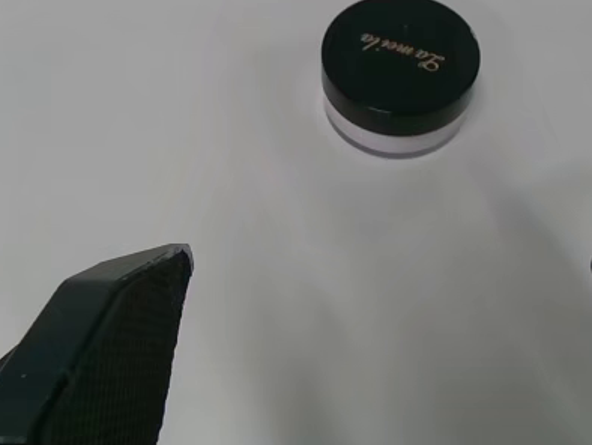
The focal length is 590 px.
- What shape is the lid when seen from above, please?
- The lid is round.
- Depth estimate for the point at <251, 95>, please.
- I'd say 8.7 in.
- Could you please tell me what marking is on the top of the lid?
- Gold cursive lettering reading "Lameila"
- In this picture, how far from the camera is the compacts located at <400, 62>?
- I'd say 7.6 in.
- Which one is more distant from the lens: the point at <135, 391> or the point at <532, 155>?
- Looks like the point at <532, 155>.
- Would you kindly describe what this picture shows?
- A small container with a black lid sits on a plain whitish surface, with part of a dark gripper visible at the lower left.
